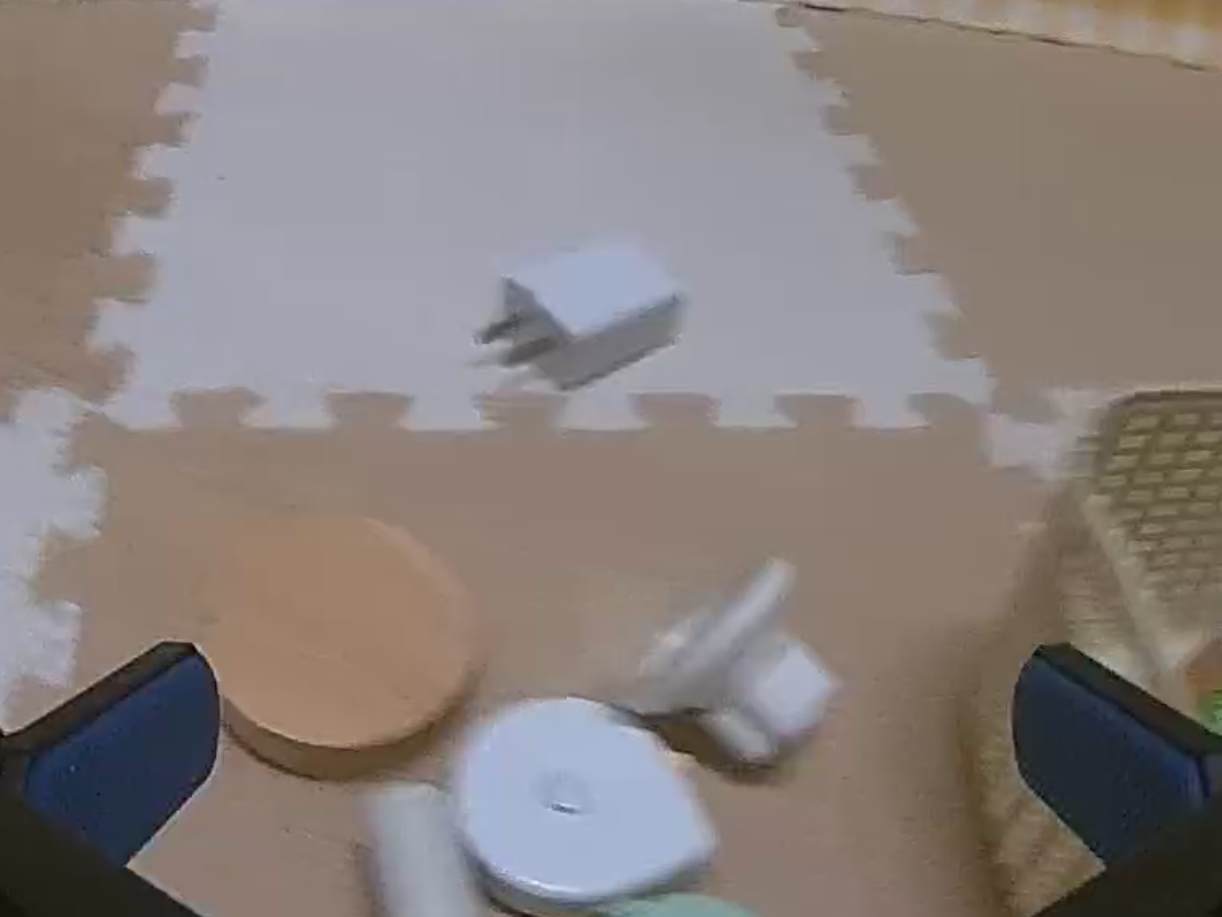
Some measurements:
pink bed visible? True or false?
False.
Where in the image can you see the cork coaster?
(346, 651)
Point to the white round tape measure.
(580, 829)
